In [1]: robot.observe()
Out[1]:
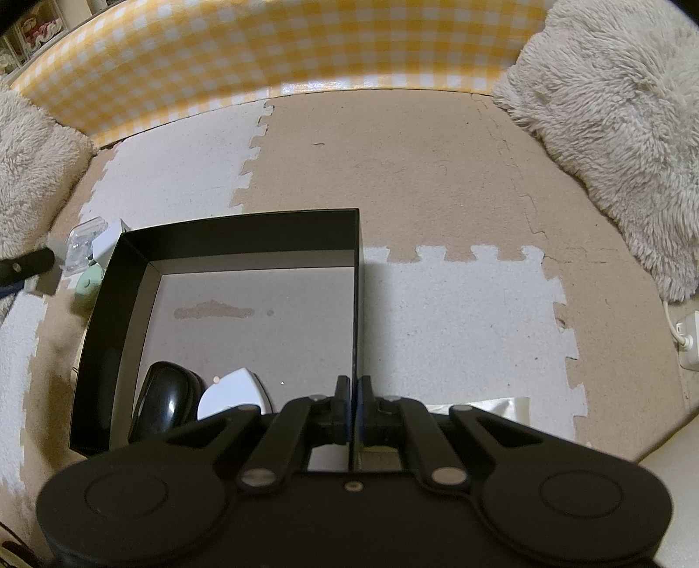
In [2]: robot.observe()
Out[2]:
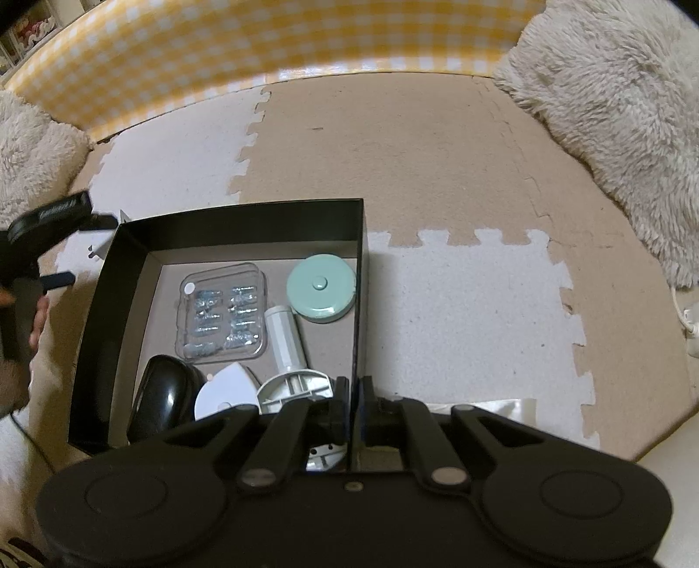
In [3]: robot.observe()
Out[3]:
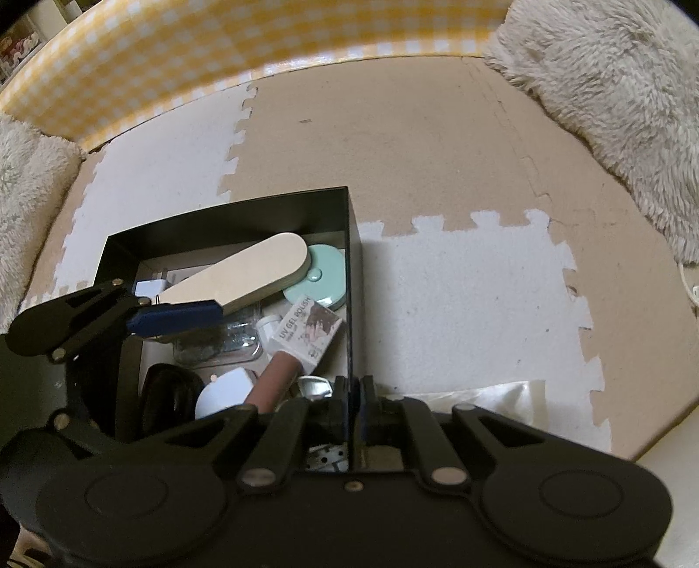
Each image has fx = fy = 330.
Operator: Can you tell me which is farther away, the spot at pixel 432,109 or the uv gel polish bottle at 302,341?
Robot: spot at pixel 432,109
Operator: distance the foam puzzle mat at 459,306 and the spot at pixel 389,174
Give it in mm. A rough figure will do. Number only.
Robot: 130
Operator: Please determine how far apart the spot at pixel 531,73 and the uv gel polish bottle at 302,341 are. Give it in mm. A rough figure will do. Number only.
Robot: 364
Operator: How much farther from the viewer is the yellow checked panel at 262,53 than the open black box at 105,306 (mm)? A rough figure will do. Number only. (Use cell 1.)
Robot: 124
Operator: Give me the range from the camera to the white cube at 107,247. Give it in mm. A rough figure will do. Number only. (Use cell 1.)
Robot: 271
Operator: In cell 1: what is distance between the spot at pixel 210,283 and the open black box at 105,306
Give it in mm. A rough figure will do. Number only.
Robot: 95
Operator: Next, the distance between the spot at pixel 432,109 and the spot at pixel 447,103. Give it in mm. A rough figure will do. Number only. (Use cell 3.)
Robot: 21
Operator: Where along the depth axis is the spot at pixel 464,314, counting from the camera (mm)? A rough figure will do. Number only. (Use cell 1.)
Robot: 238
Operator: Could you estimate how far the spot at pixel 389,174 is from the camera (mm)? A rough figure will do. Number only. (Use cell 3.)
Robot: 265
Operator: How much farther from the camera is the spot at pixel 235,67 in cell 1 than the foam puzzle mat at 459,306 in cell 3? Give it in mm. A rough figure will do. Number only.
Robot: 120
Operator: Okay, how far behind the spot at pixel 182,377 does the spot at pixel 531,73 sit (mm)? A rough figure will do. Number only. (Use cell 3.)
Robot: 57
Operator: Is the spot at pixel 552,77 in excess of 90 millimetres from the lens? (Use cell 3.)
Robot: yes
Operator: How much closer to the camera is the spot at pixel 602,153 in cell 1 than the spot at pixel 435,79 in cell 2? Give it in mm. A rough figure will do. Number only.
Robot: 121
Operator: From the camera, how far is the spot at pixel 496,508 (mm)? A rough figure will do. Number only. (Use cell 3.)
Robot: 43
